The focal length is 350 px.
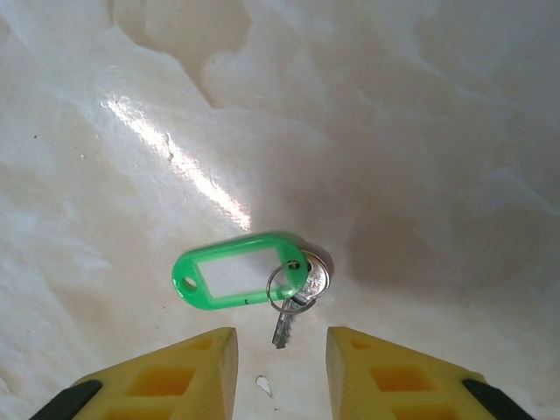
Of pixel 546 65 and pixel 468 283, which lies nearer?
pixel 546 65

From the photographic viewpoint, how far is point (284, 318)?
119mm

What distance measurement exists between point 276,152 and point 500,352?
0.307 ft

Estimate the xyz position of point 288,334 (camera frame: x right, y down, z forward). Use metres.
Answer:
(0.003, 0.043, 0.122)

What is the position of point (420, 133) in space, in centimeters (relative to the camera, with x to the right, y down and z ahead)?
(3.6, -2.0, 8.7)

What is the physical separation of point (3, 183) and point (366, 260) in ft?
0.421

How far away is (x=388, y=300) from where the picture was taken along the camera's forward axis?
0.355 feet

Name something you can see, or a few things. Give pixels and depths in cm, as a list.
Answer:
- keys (293, 298): 11.3 cm
- bright green tag (232, 274): 11.6 cm

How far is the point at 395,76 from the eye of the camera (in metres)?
0.083

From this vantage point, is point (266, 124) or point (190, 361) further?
point (266, 124)

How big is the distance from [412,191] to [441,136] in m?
0.016

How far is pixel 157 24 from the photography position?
8.9 cm

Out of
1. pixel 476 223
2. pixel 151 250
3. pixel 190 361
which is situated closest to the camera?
pixel 190 361

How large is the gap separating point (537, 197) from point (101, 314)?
0.154 m

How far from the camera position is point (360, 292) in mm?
109

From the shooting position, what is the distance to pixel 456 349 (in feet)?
0.361

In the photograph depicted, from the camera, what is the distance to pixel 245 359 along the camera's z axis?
0.430 feet

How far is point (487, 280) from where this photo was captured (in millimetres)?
99
